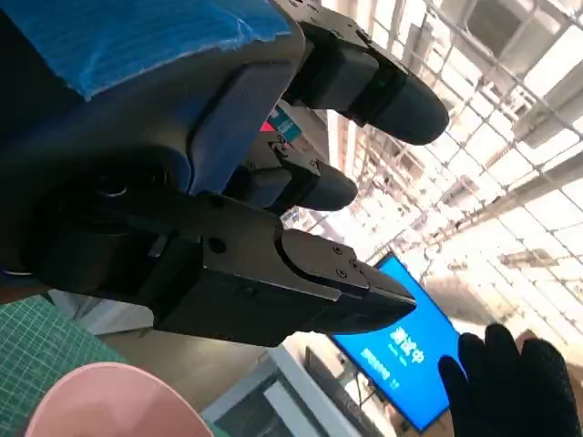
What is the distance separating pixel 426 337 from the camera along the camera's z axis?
3.725 ft

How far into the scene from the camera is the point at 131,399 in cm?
28.5

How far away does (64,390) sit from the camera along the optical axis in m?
0.219

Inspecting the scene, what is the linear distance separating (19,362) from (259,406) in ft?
2.595

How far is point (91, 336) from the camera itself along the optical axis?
433mm

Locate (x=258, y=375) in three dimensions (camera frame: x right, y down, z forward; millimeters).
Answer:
(-90, 433, 995)

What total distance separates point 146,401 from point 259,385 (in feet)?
2.517

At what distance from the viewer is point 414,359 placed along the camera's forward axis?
3.692 ft

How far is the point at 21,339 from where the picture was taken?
342 mm

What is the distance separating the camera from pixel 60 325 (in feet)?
1.315

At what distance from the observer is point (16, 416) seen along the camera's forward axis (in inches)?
11.27

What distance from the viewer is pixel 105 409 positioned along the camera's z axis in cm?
26.8

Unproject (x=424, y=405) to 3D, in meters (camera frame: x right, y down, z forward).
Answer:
(0.422, 0.584, 1.118)

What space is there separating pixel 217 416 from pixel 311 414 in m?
0.267

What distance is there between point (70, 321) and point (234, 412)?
2.383 feet

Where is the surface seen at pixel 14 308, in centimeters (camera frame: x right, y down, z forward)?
(-28.2, 8.9, 36.0)
